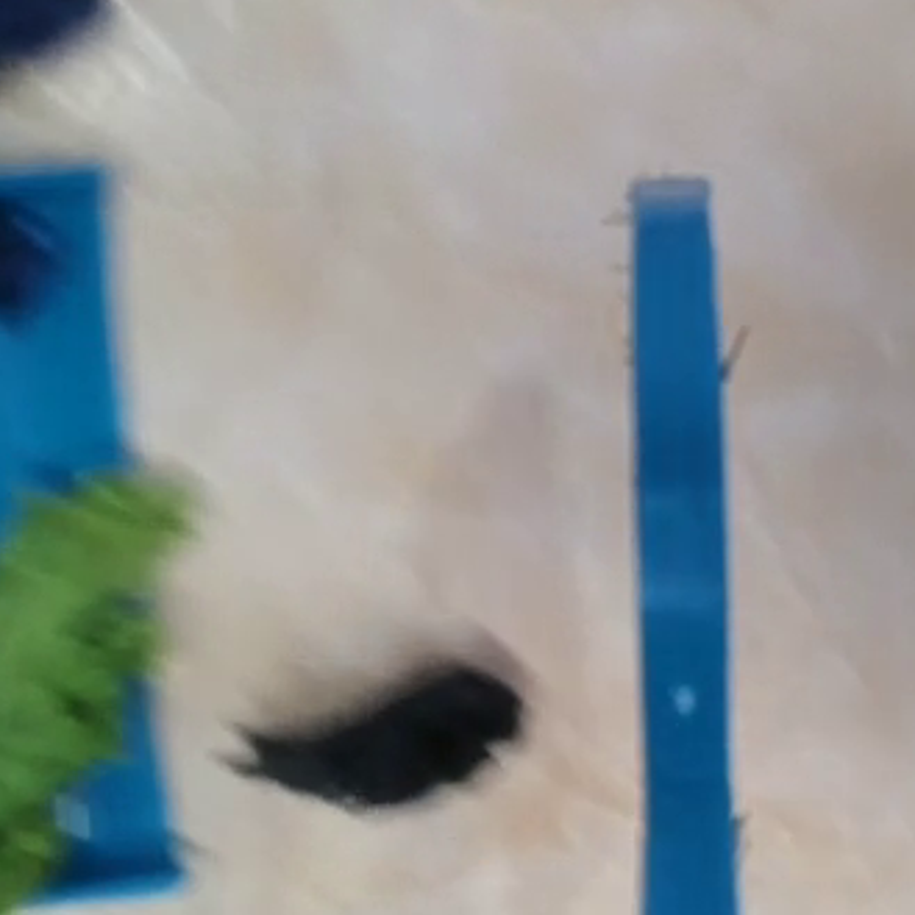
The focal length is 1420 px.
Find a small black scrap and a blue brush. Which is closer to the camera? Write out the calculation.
Small black scrap: pixel (387, 738), depth ≈ 24.4 cm
Blue brush: pixel (679, 602), depth ≈ 11.6 cm
Comparison: 11.6 < 24.4
Answer: blue brush
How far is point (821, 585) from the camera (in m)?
0.285
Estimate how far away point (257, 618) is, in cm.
24.4
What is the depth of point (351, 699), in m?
0.249
